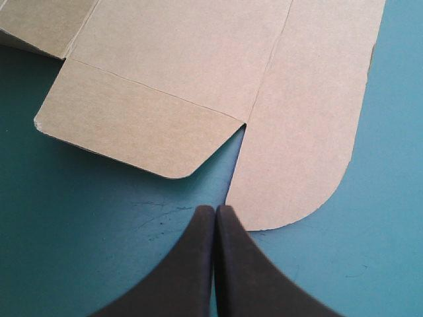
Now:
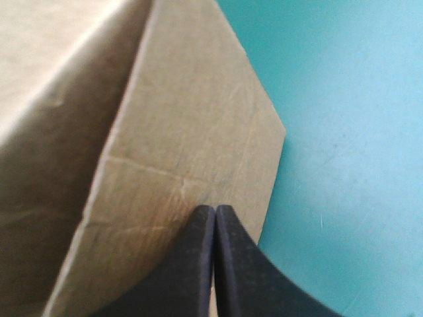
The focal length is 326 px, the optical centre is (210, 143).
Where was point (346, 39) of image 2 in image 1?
out of view
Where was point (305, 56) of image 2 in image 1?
out of view
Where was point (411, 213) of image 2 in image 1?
out of view
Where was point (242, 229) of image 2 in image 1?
on the gripper
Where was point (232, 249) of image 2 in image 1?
on the gripper
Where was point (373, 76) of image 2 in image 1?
out of view
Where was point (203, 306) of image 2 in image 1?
on the gripper
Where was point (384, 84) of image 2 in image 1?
out of view
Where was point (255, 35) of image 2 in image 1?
out of view
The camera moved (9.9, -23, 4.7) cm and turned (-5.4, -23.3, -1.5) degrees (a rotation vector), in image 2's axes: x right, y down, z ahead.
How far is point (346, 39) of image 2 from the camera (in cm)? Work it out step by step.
Match in image 1: out of view, so can't triangulate
Depth by eye ~ 25.7 cm
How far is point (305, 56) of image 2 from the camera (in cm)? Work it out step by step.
Match in image 1: out of view, so can't triangulate
Depth by eye ~ 26.6 cm
